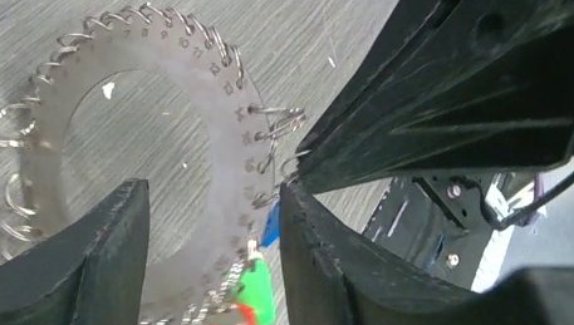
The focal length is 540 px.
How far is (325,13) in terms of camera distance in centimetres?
43.5

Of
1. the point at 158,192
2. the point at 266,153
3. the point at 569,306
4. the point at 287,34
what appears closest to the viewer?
the point at 569,306

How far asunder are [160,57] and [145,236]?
0.376ft

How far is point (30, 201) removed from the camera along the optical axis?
10.33 inches

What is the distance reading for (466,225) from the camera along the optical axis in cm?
46.1

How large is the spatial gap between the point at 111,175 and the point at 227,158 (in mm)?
113

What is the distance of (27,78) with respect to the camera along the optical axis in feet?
0.90

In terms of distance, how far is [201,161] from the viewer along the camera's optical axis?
33.1 cm

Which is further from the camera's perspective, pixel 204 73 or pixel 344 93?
pixel 204 73

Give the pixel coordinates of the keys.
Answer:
(254,289)

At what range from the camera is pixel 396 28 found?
0.15 metres

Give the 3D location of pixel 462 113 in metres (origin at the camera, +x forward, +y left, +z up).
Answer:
(0.161, -0.049, 0.014)

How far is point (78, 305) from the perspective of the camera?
7.2 centimetres

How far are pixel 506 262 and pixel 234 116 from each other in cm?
36.5

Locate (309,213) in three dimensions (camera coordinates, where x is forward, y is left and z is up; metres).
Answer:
(0.114, -0.004, -0.010)

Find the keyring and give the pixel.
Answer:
(222, 104)

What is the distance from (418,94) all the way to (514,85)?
0.101 feet

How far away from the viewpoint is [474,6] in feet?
0.42

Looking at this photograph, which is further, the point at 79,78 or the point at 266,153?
the point at 79,78
